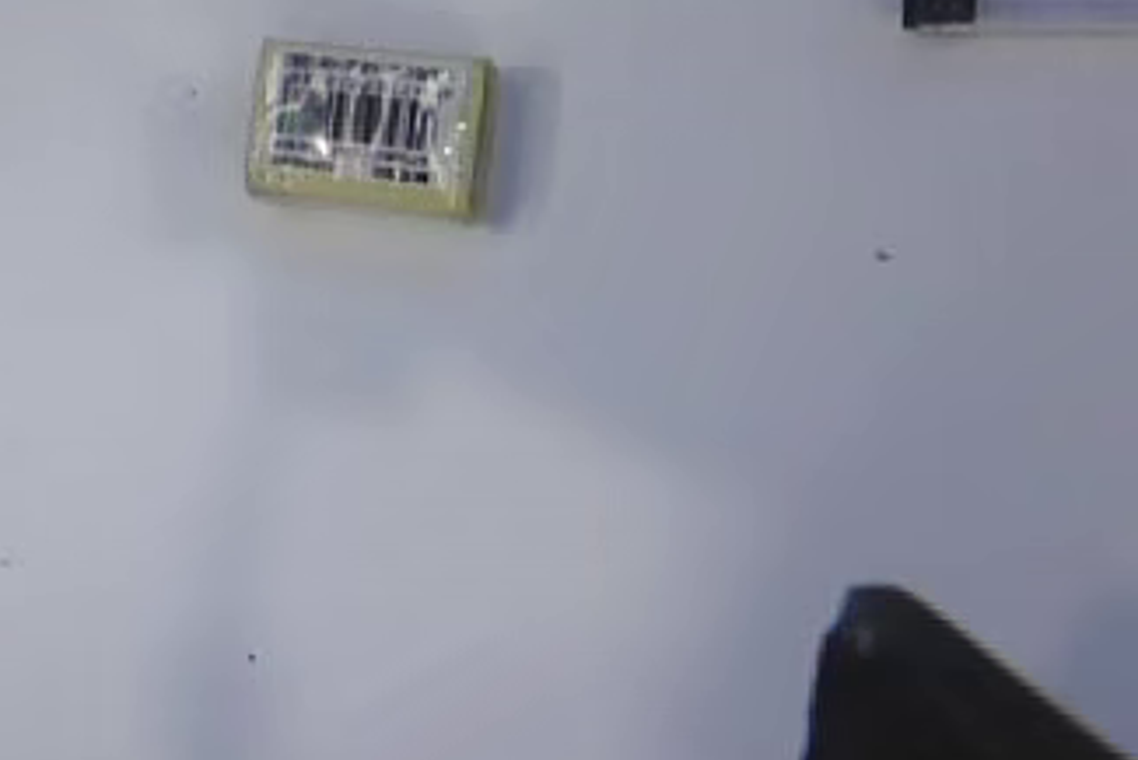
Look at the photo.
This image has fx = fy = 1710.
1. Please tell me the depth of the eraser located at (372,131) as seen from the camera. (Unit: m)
0.230m.
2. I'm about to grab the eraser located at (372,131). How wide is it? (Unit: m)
0.022m.
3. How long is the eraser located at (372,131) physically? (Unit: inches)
1.3in.
